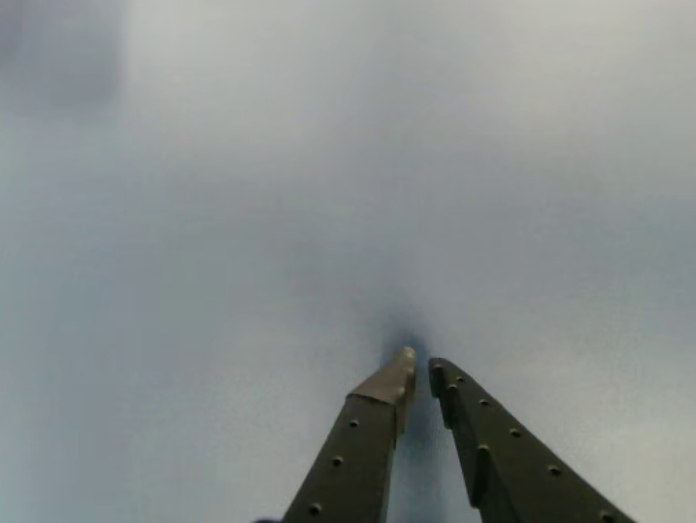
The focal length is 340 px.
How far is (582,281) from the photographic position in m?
0.12

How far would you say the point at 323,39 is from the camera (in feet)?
0.47

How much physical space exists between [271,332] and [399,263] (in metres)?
0.06

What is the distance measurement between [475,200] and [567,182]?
0.117 ft

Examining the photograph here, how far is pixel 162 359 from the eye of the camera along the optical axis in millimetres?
137

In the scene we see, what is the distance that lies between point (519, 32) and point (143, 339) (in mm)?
194

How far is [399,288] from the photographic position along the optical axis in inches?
5.06

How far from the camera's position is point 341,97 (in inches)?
5.45

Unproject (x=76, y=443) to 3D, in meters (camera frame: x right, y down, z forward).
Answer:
(-0.106, 0.071, 0.139)

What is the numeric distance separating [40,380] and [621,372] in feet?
0.73

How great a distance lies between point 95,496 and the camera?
0.446 ft

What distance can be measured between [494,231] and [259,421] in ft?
0.38

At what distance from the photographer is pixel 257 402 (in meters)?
0.13

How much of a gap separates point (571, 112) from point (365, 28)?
9.0 cm

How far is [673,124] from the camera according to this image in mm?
121

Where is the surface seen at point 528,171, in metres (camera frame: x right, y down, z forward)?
(0.070, -0.035, 0.127)

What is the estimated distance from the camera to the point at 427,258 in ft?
0.42

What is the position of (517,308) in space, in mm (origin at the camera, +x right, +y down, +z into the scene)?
(64, 18, 122)
